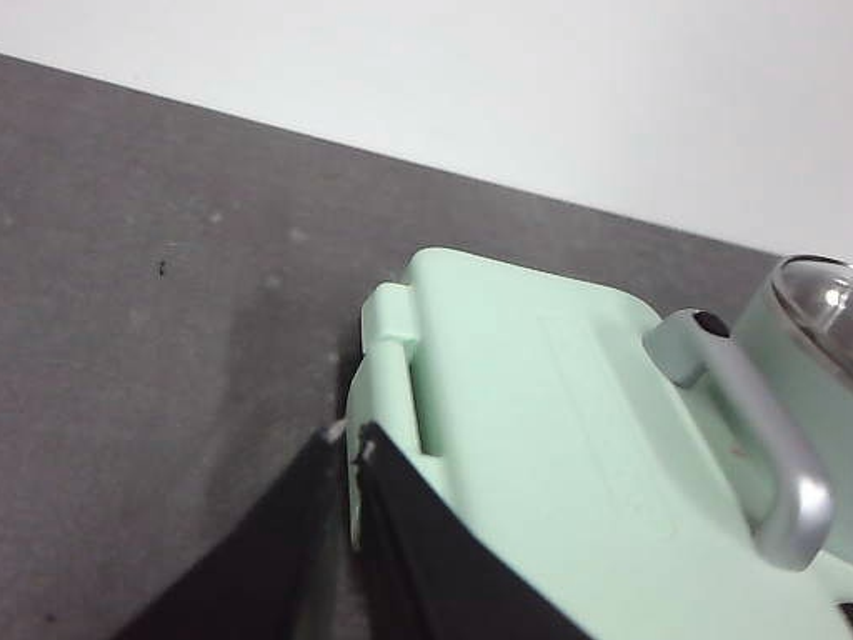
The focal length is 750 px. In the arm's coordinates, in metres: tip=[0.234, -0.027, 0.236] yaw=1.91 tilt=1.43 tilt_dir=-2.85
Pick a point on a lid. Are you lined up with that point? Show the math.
Lid: pixel (823, 292)
Spot straight below the gripper: below the picture
Gap right in the picture ≈ 0.308 m
Gap up in the picture ≈ 0.290 m
Picture right, in the arm's axes = (cos(yaw), sin(yaw)) = (cos(1.91), sin(1.91)) = (-0.333, 0.943)
Picture up, in the arm's axes = (-sin(yaw), cos(yaw)) = (-0.943, -0.333)
Move = gap right × picture right + gap up × picture up = 0.308 × (-0.333, 0.943) + 0.290 × (-0.943, -0.333) = (-0.376, 0.194) m
Target = tip + move = (0.234, -0.027) + (-0.376, 0.194) = (-0.142, 0.167) m
Length of the move = √((-0.376)² + 0.194²) = 0.423 m
Lined up (within 0.02 m)? 0.423 ≥ 0.02, so no
